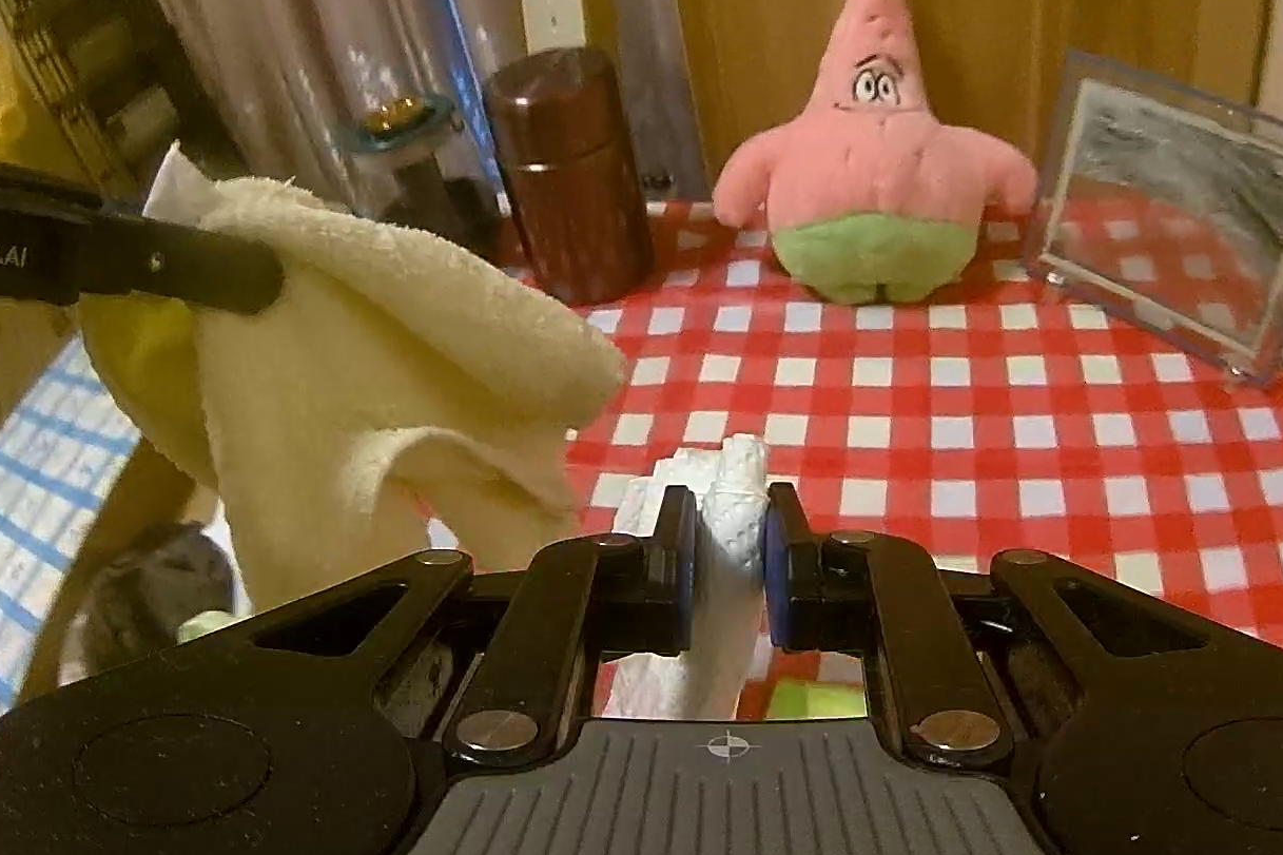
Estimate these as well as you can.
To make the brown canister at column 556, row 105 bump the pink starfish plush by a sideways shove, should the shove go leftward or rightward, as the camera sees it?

rightward

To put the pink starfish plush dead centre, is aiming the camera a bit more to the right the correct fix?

yes

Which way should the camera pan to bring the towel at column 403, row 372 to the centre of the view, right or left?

left

